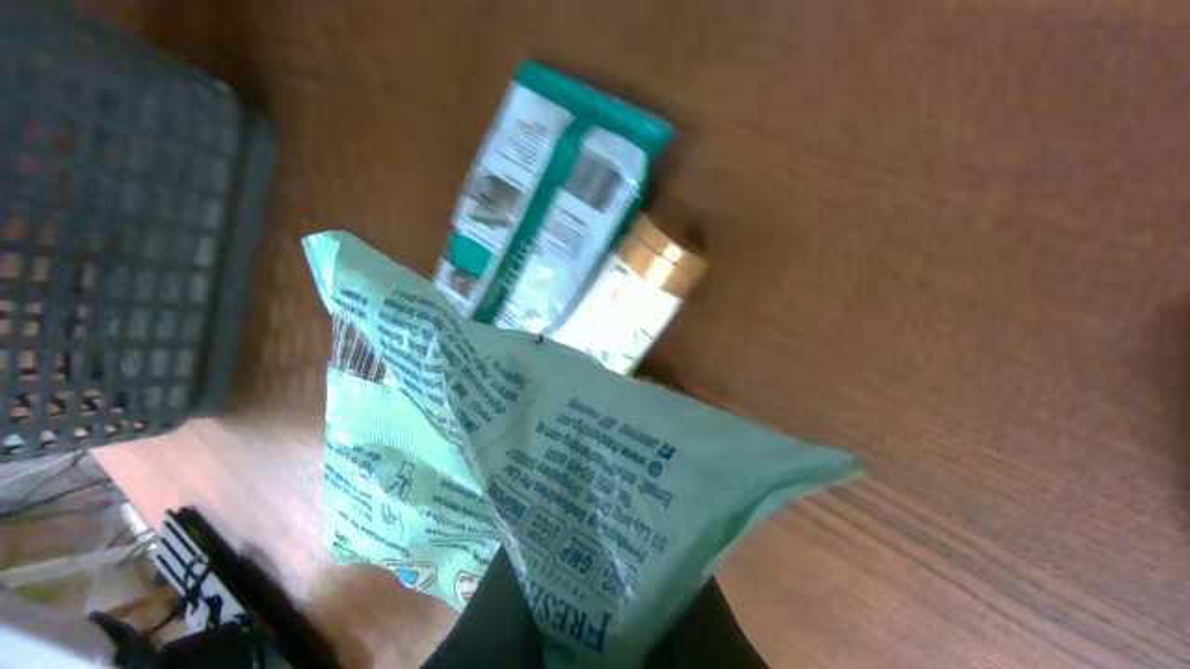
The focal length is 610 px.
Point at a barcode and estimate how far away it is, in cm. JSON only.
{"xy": [592, 183], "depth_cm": 38.8}
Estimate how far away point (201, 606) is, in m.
0.56
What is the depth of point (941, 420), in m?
0.30
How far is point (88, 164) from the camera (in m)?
0.46
